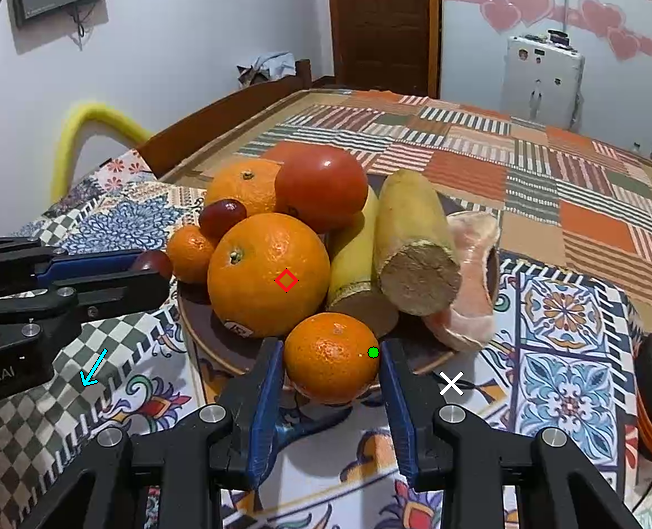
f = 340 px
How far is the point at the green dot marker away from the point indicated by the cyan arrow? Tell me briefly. roughly 18.1 cm
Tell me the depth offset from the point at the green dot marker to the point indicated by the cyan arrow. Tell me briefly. Around 5.4 cm deeper.
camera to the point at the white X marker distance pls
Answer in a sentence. That's 16.2 cm.
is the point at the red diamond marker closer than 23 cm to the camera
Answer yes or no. Yes.
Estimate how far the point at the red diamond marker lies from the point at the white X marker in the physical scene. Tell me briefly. Approximately 9.8 cm.
